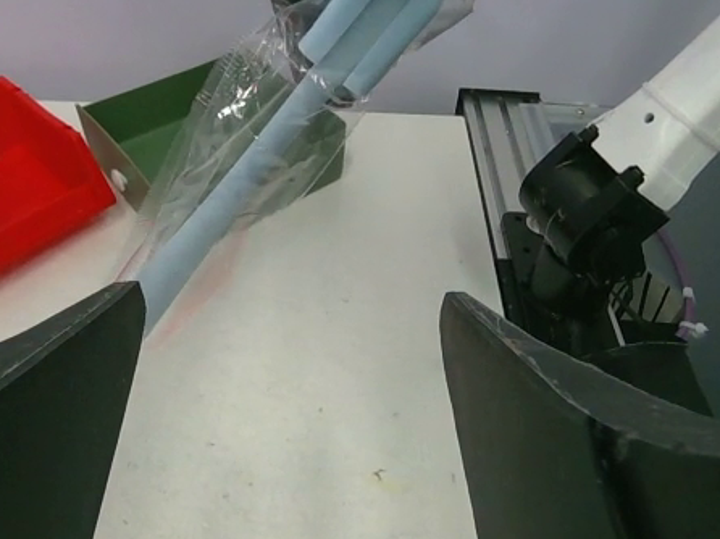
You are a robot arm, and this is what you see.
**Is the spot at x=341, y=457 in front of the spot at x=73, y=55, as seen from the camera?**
Yes

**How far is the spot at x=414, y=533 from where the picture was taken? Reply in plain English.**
In camera coordinates, the spot at x=414, y=533 has a depth of 412 millimeters.

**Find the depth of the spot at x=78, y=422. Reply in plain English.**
The picture puts the spot at x=78, y=422 at a depth of 110 millimeters.

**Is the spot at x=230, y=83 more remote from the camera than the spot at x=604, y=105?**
No

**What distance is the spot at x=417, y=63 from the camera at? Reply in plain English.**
The spot at x=417, y=63 lies at roughly 704 millimeters from the camera.

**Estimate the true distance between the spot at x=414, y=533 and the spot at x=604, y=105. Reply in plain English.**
Taking depth into account, the spot at x=414, y=533 and the spot at x=604, y=105 are 551 millimeters apart.

